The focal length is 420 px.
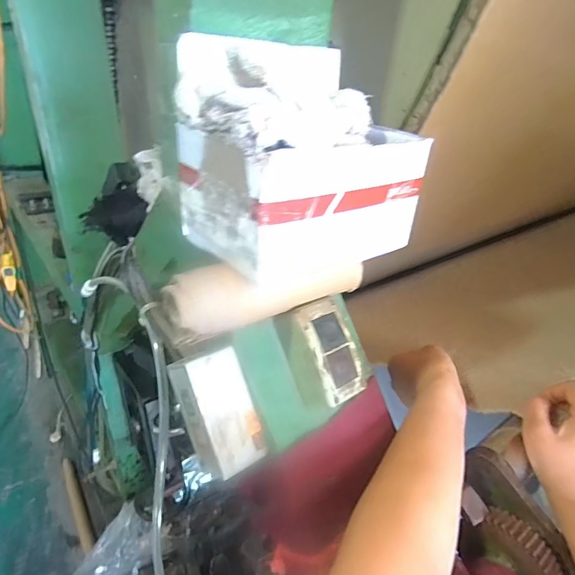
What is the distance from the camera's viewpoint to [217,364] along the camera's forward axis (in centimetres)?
31.4

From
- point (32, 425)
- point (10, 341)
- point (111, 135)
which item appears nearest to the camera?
point (111, 135)

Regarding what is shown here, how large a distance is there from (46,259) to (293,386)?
90.7cm

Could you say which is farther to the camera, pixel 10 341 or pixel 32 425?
pixel 10 341

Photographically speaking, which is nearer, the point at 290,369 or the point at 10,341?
the point at 290,369

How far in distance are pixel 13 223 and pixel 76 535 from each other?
3.683 feet

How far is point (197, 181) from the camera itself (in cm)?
28.0

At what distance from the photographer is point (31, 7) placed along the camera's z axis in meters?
0.601

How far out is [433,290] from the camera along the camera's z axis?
0.780 m

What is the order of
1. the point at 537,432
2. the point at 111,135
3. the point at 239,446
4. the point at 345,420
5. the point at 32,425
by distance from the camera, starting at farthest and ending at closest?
the point at 32,425 > the point at 111,135 > the point at 537,432 > the point at 345,420 > the point at 239,446

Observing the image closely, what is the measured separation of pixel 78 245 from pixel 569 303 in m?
1.054

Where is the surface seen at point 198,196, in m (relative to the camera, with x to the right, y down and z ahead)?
(-0.061, -0.062, 0.286)

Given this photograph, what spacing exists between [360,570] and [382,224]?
22.8 centimetres

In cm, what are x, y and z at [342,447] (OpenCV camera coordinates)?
(4.4, 12.9, 33.6)

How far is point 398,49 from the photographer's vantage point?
36.7 cm

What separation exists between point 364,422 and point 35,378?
85.61 inches

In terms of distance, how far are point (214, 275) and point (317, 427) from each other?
150 millimetres

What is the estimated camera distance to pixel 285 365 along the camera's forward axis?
33.5 cm

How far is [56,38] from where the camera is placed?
0.631m

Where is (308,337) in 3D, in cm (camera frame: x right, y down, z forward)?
(1.6, 3.7, 30.8)

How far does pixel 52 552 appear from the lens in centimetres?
144.0

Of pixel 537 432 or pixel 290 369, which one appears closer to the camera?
pixel 290 369

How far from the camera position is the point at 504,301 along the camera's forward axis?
0.711 m
